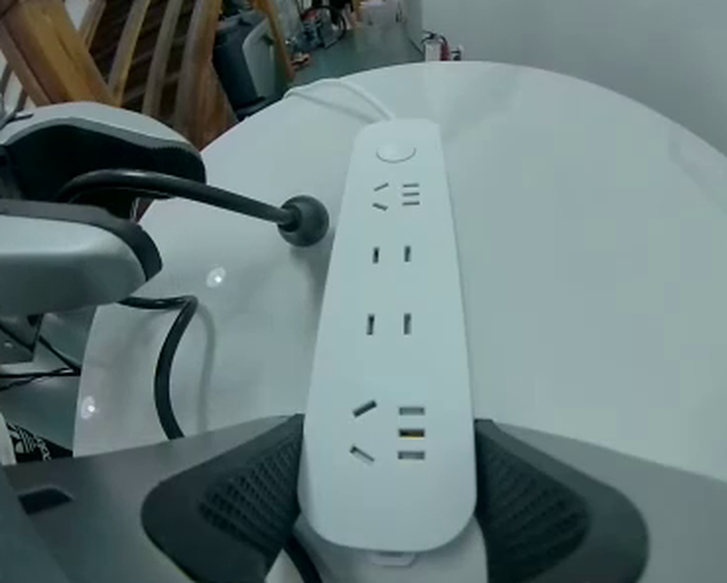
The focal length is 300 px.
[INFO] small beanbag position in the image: not visible
[INFO] range to the surface at (410, 77): 27 cm
[INFO] the surface at (605, 381) camera range: 11 cm
[INFO] black plug pixel: (296, 221)
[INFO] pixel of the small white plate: no small white plate in view
